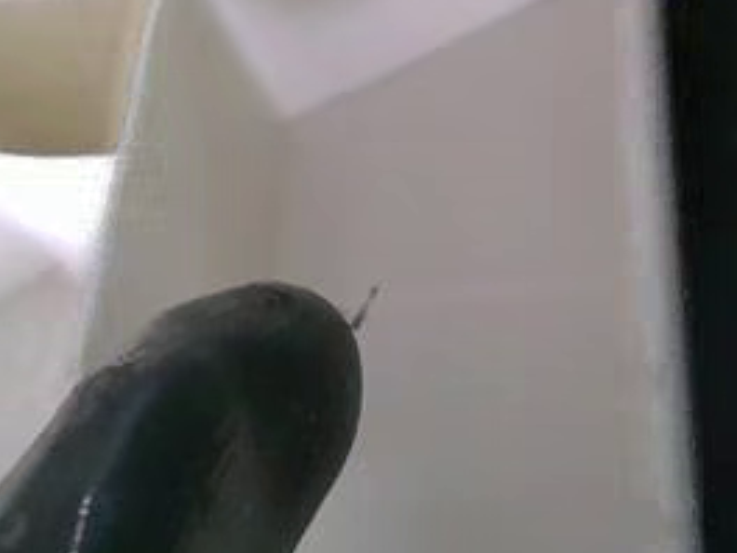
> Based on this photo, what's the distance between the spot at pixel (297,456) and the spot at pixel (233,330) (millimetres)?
About 12 millimetres.
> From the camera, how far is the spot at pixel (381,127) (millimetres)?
About 175 millimetres.
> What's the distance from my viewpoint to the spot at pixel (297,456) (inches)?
About 4 inches.
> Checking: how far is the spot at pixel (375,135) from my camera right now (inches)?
About 7 inches.
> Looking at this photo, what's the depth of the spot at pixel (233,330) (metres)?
About 0.09 metres.
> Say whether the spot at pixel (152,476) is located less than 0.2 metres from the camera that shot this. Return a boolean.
True
